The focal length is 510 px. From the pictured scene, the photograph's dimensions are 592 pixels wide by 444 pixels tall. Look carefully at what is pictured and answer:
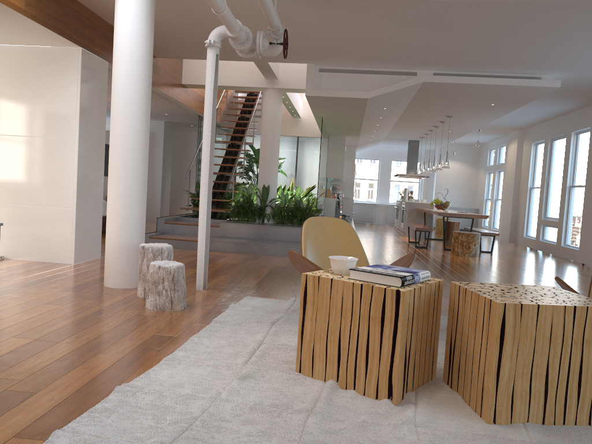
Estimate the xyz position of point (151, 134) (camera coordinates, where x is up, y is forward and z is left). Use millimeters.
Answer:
(2034, 11907, 3363)

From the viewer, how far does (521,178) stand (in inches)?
478

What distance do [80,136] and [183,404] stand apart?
13.4 ft

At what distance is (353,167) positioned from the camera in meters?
14.4

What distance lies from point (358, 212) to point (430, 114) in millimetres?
7627

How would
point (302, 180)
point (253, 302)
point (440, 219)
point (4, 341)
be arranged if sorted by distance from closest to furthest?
point (4, 341) < point (253, 302) < point (302, 180) < point (440, 219)

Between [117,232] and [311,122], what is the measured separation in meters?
8.80

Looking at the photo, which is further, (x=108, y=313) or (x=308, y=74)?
(x=308, y=74)

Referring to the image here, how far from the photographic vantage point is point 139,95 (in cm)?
433

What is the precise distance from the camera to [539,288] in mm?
2531

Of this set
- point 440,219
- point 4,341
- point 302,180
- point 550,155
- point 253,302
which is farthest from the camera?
point 440,219

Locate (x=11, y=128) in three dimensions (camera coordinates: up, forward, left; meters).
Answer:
(0.99, 5.45, 3.02)

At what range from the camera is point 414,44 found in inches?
235

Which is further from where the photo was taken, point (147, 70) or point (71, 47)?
point (71, 47)

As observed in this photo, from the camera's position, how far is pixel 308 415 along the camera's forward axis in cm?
209

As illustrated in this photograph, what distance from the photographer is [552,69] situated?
667 cm

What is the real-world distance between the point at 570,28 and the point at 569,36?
27 cm

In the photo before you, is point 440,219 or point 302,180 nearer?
point 302,180

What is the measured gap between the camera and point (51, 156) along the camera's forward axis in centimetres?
543

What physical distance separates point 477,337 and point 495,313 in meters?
0.19

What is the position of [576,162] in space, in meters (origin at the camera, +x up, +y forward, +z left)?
(1.10, 9.50, -5.20)

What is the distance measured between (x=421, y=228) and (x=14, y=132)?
6770 mm

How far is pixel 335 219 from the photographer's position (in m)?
4.04
